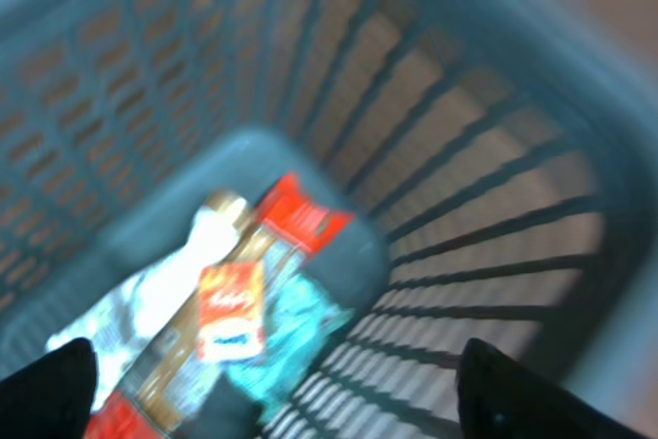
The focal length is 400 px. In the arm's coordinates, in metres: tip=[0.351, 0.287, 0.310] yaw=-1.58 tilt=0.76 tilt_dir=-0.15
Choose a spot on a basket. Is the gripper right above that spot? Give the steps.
Basket: pixel (77, 111)
Where the gripper would land: (232, 347)
Offset right in the image ≈ -0.103 m
Offset up in the image ≈ 0.137 m
Image right, in the arm's axes = (cos(yaw), sin(yaw)) = (cos(-1.58), sin(-1.58)) = (-0.009, -1.000)
Image up, in the arm's axes = (-sin(yaw), cos(yaw)) = (1.000, -0.009)
Move = offset right × image right + offset up × image up = -0.103 × (-0.009, -1.000) + 0.137 × (1.000, -0.009) = (0.138, 0.102) m
Target = tip + move = (0.351, 0.287) + (0.138, 0.102) = (0.489, 0.389) m
Length of the move = √(0.138² + 0.102²) = 0.172 m
Lined up (within 0.02 m)? 0.172 ≥ 0.02, so no
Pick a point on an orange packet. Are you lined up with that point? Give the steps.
Orange packet: pixel (230, 337)
Where the gripper would land: (232, 347)
Offset right in the image ≈ -0.001 m
Offset up in the image ≈ 0.008 m
Image right, in the arm's axes = (cos(yaw), sin(yaw)) = (cos(-1.58), sin(-1.58)) = (-0.009, -1.000)
Image up, in the arm's axes = (-sin(yaw), cos(yaw)) = (1.000, -0.009)
Move = offset right × image right + offset up × image up = -0.001 × (-0.009, -1.000) + 0.008 × (1.000, -0.009) = (0.008, 0.001) m
Target = tip + move = (0.351, 0.287) + (0.008, 0.001) = (0.359, 0.288) m
Length of the move = √(0.008² + 0.001²) = 0.008 m
Lined up (within 0.02 m)? 0.008 < 0.02, so yes
